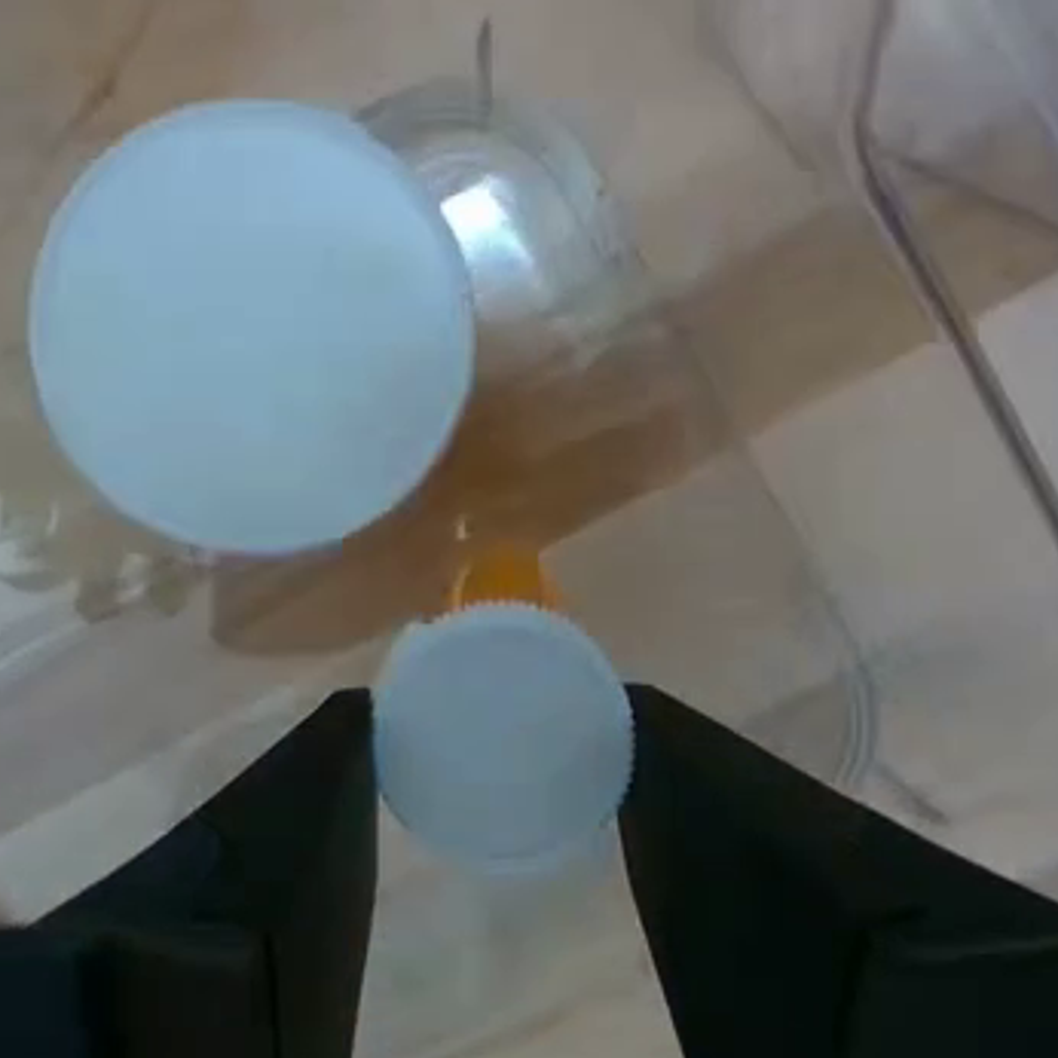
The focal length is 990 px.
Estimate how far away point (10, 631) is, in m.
0.182
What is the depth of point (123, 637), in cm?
18.0
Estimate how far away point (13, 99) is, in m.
0.166
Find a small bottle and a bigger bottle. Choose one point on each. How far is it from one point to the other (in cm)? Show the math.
Small bottle: at (503, 735), depth ≈ 10.0 cm
Bigger bottle: at (255, 325), depth ≈ 9.8 cm
Difference in the image plane ≈ 4.8 cm
Depth difference = 10.0 − 9.8 = 0.2 cm
Total distance = √(difference in the image plane² + depth difference²) = √(4.8² + 0.2²) = 4.8 cm
